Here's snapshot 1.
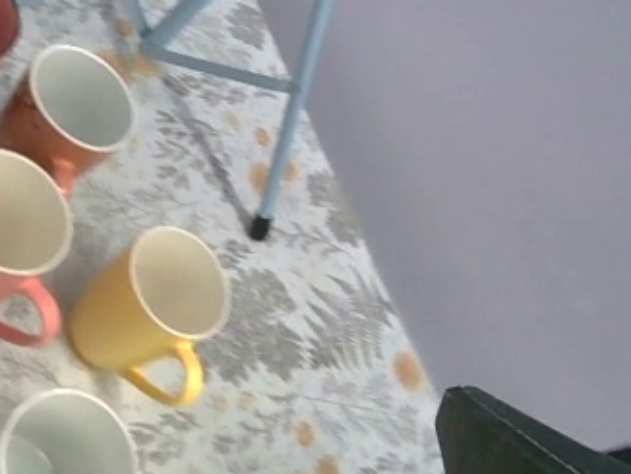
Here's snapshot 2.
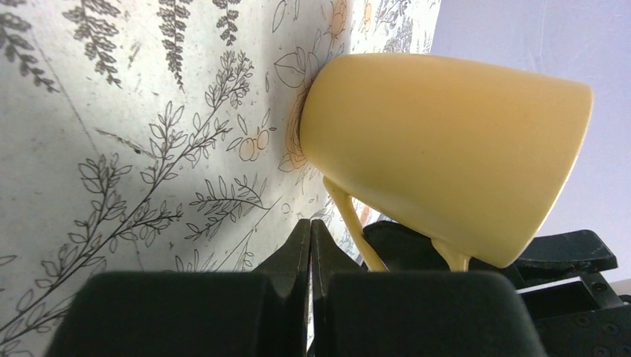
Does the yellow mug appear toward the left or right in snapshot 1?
Left
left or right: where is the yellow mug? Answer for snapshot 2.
Right
